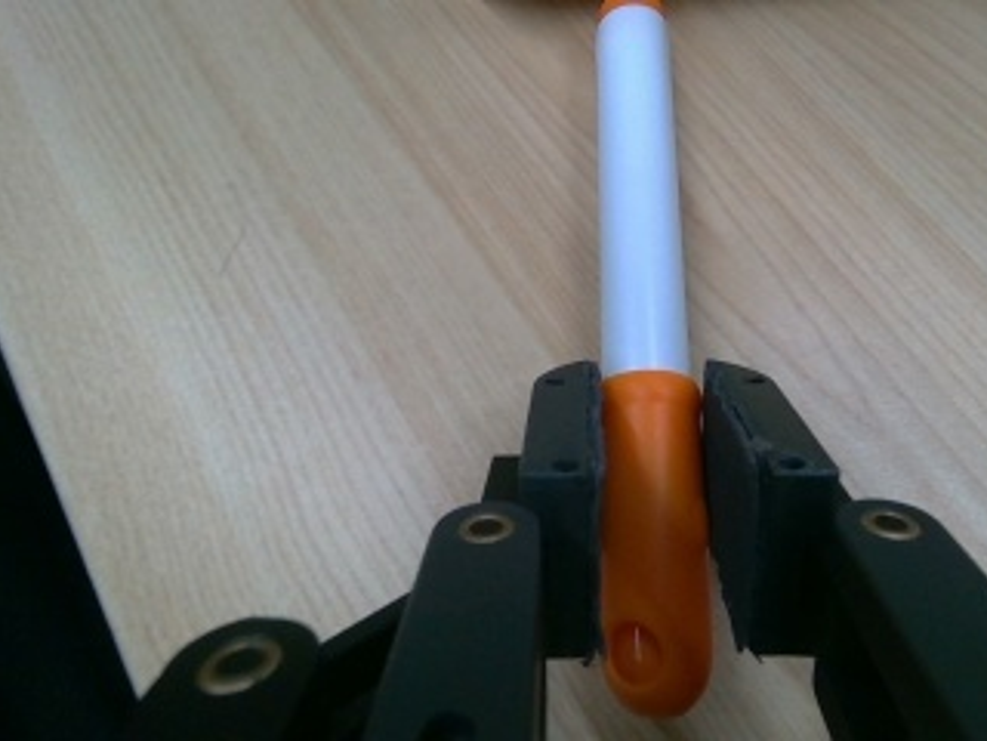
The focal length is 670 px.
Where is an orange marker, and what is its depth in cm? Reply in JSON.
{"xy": [655, 520], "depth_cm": 8.3}
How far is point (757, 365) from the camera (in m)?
0.12
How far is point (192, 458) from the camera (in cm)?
11.4
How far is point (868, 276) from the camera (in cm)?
12.6
